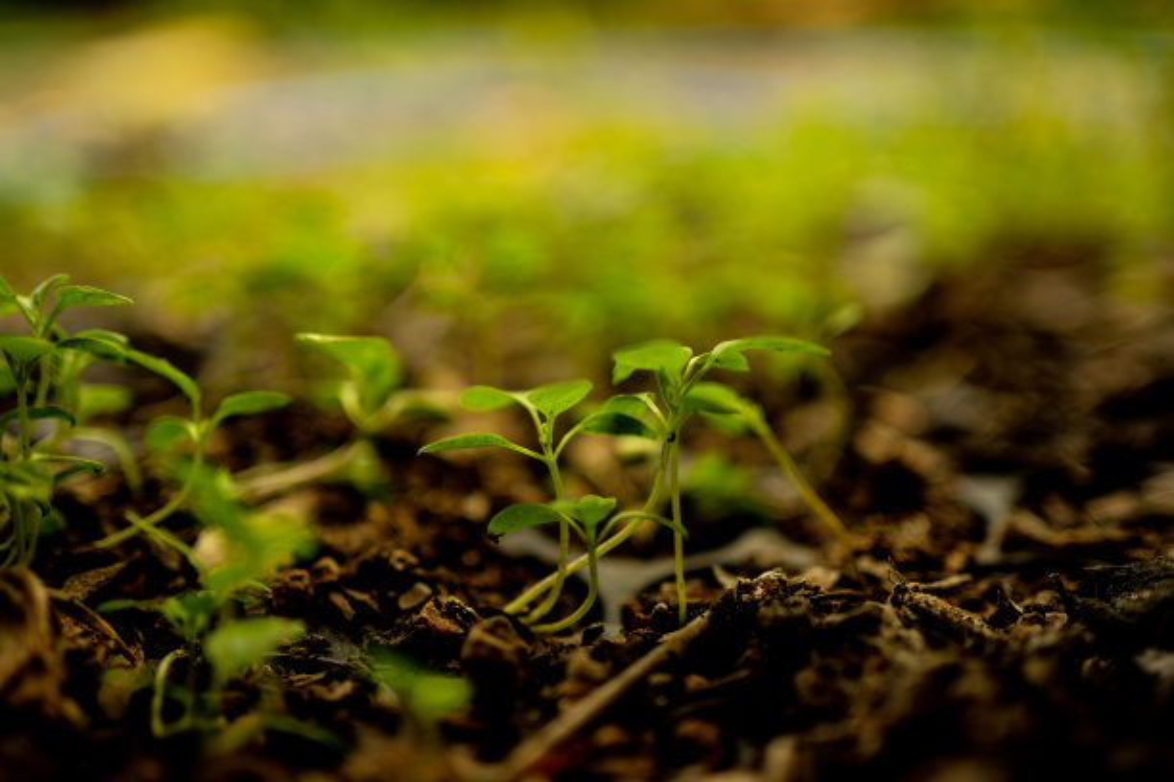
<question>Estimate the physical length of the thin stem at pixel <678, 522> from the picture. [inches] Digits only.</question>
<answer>1.1</answer>
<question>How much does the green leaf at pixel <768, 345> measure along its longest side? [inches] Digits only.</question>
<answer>0.6</answer>
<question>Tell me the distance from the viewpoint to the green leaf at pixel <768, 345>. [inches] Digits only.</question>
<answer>6.4</answer>
